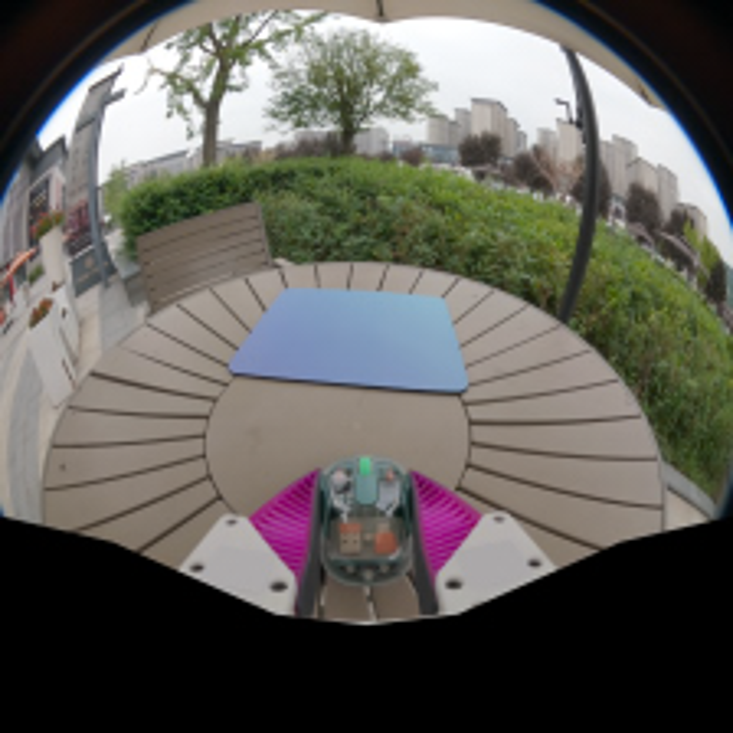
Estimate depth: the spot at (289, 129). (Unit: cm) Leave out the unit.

404.6

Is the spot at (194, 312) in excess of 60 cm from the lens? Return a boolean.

false

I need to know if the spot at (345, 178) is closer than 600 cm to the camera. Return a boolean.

true

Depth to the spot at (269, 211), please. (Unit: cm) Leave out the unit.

227.6

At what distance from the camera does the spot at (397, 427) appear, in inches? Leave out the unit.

9.6

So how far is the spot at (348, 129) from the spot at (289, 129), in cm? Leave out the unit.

124.6

